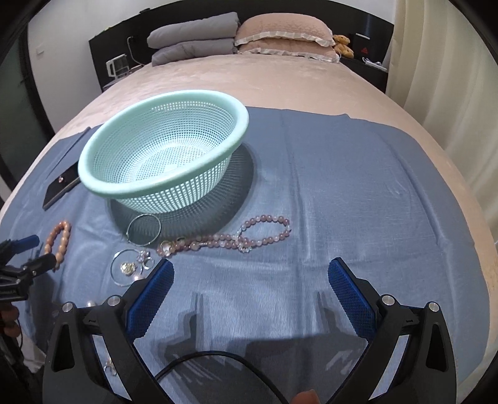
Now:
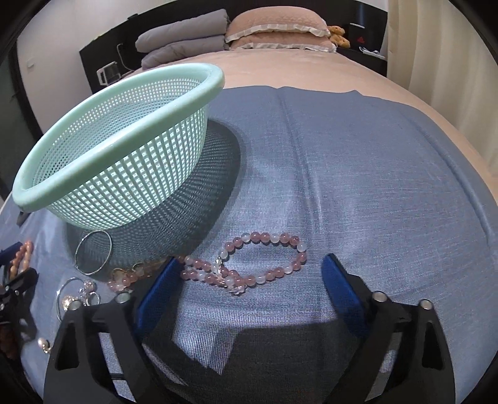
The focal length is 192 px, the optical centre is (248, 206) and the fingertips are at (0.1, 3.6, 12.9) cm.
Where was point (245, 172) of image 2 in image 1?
[257, 179]
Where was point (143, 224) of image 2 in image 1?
[183, 211]
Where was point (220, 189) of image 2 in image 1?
[240, 190]
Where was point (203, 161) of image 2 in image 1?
[228, 171]
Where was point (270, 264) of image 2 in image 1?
[269, 234]
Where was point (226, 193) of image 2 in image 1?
[245, 192]
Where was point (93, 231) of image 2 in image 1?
[143, 214]
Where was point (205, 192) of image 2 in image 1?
[230, 191]
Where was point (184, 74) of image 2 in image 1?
[213, 101]
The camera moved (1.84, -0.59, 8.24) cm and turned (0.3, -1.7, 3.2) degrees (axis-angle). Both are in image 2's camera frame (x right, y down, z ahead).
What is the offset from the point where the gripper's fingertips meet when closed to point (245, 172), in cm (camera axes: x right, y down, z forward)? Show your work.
In image 1: (257, 179)
Lens distortion: small
With the camera's turn undone = (257, 179) rotated by (-0.3, 1.7, -3.2) degrees = (261, 179)
Shift in x = 261 - 245 = 16 px
Pixels from centre = 261 - 248 = 13 px
Depth = (focal length * move right - pixels from centre * move ahead) / shift = (192 * 1.84 - 13 * 8.24) / 16 = (353.28 - 107.12) / 16 = 246.16 / 16 = 15.4 cm
Right of the camera = (x - centre x) * depth / focal length = (245 - 248) * 15.4 / 192 = -0.2 cm
Down from the camera = (y - centre y) * depth / focal length = (172 - 206) * 15.4 / 192 = -2.7 cm
From the fingertips = (right, down, depth) - fingertips = (-0.2, -2.7, 15.4) - (0.1, 3.6, 12.9) = (-0.3, -6.3, 2.5) cm
Between the fingers? no
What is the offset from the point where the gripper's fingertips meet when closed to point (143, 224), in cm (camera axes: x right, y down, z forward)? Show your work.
In image 1: (183, 211)
Lens distortion: too large to triangulate
Depth: about 14.0 cm
Right of the camera: about -8.6 cm
Down from the camera: about 1.5 cm
From the fingertips = (right, down, depth) - fingertips = (-8.6, 1.5, 14.0) - (0.1, 3.6, 12.9) = (-8.7, -2.1, 1.1) cm
Between the fingers? no
